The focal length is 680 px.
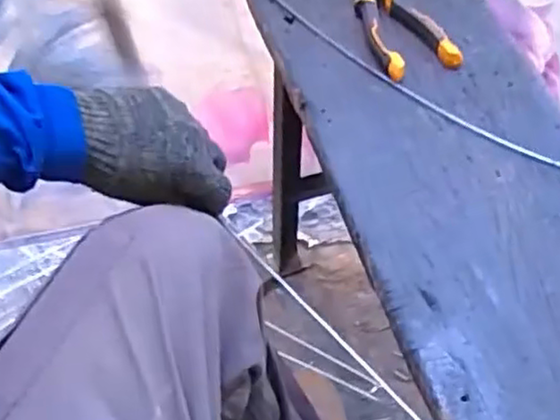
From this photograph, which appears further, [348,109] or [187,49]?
[187,49]

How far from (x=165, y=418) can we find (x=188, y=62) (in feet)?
2.192

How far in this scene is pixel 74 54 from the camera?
0.984 meters

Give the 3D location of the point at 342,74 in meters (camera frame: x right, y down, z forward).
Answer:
(0.067, -0.137, 0.712)

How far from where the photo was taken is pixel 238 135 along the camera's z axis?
3.591ft

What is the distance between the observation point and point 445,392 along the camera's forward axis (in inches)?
18.95

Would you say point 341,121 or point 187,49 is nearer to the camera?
point 341,121

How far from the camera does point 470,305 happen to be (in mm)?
523

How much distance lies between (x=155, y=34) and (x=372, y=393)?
572mm

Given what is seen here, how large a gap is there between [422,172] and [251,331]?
22.0 centimetres

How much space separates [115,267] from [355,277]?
602mm

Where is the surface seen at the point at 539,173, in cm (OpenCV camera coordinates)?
(24.0, -3.3, 60.7)

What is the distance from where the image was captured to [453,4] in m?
0.799

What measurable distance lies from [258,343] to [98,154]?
180 mm

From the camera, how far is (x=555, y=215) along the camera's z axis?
577 millimetres

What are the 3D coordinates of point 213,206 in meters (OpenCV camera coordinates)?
(-0.052, -0.001, 0.576)

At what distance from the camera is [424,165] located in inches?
24.64

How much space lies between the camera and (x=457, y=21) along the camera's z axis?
0.774 m

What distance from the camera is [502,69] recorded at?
0.697 m

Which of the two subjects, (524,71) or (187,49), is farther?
(187,49)

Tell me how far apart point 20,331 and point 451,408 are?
300 millimetres
